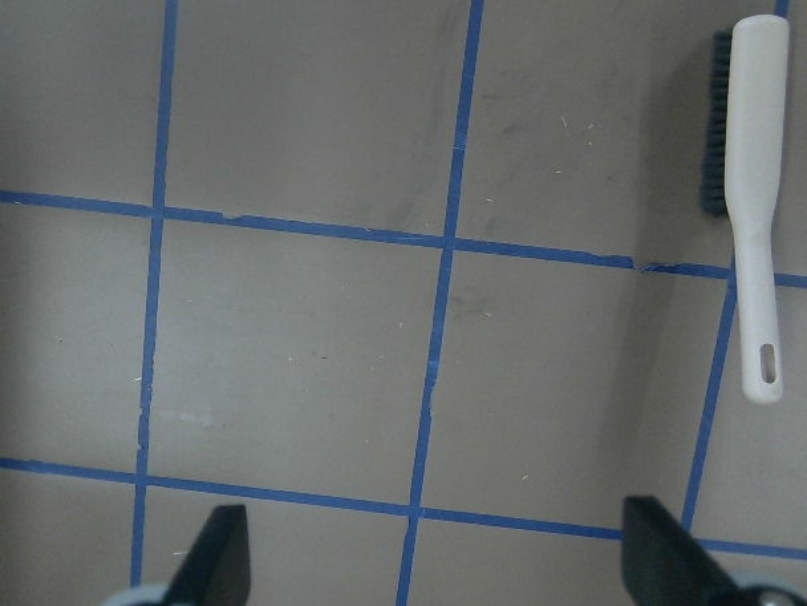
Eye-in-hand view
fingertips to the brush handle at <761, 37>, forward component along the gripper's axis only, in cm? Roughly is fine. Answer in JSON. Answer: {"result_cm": 29}
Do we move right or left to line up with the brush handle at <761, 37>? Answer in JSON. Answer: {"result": "right"}
